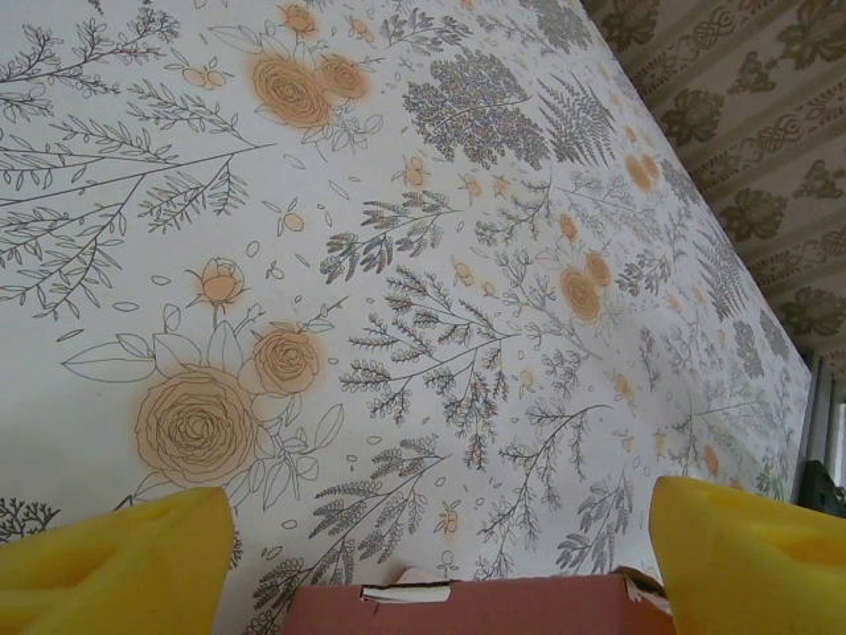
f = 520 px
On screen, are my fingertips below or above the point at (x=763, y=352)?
The fingertips appear below the point at (x=763, y=352) in the image.
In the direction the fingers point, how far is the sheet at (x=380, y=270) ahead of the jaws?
0.166 meters in the pointing direction.
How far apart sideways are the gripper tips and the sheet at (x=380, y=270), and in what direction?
I'd say 0.025 meters to the left.
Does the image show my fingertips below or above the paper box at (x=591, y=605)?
In the image, the fingertips are above the paper box at (x=591, y=605).
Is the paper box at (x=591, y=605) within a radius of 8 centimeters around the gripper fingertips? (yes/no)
Yes
